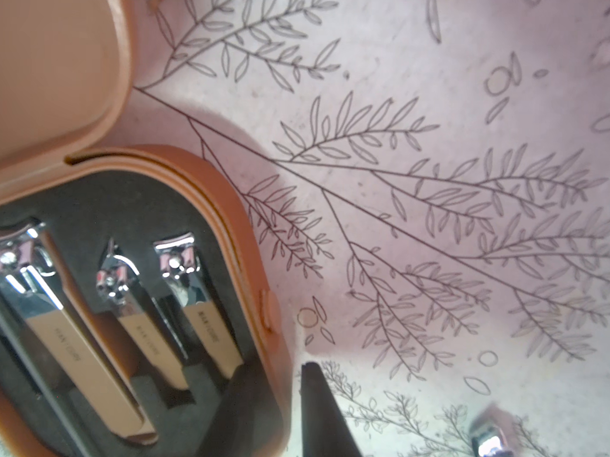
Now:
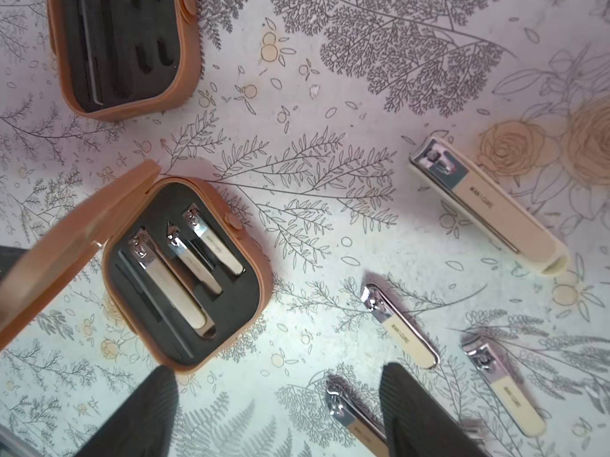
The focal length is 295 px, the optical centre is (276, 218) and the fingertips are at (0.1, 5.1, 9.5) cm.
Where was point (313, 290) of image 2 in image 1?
[392, 405]
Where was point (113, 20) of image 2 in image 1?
out of view
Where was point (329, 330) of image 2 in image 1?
[390, 456]
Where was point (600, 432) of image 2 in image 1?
out of view
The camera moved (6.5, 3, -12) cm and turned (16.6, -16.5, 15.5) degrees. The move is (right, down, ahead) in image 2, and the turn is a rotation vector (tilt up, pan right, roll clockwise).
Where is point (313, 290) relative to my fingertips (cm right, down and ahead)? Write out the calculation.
Same point in image 1: (392, 405)
Lens distortion: small
Without the rotation = (392, 405) rotated by (-16.6, 16.5, -15.5) degrees = (662, 552)
Disparity in x = 662 - 313 = 349 px
Pixels from centre = 662 - 276 = 386 px
Depth = (focal length * move right - pixels from centre * move ahead) / disparity = (295 * 6.5 - 386 * (-12)) / 349 = (1917.5 - (-4632)) / 349 = 6549.5 / 349 = 18.8 cm
Right of the camera ≈ 2.4 cm
Down from the camera ≈ 4.3 cm
Offset = (right, down, depth) - fingertips = (2.4, 4.3, 18.8) - (0.1, 5.1, 9.5) = (2.3, -0.8, 9.3) cm
Between the fingers? no
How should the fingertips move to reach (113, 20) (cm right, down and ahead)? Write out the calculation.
Same point in image 1: out of view, so can't triangulate
Estimated depth ≈ 20.6 cm
Right of the camera ≈ -11.5 cm
Down from the camera ≈ -13.0 cm
Offset = (right, down, depth) - fingertips = (-11.5, -13.0, 20.6) - (0.1, 5.1, 9.5) = (-11.6, -18.1, 11.1) cm
Between the fingers? no
